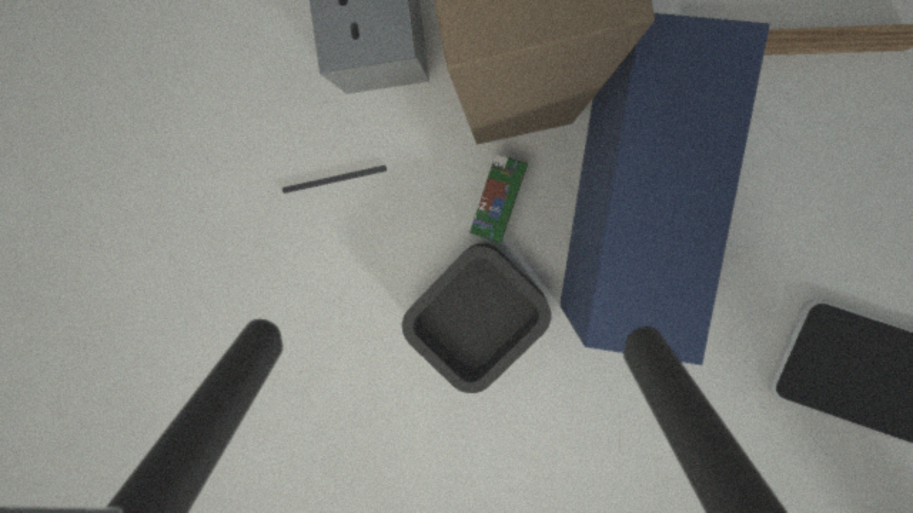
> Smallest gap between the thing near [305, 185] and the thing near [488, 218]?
approx. 2.9 inches
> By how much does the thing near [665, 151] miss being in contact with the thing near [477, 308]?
approx. 0.4 inches
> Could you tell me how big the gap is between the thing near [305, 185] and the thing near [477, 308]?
approx. 3.3 inches
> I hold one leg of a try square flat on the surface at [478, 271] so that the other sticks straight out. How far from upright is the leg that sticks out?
approx. 0°
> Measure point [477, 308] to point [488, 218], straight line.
approx. 2.7 inches
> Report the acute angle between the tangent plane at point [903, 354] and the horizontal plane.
approx. 0°
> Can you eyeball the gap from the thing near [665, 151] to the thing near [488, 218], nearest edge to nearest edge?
approx. 1.5 inches
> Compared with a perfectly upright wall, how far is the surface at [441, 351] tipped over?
approx. 4°
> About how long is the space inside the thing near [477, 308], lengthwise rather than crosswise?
approx. 2.8 inches
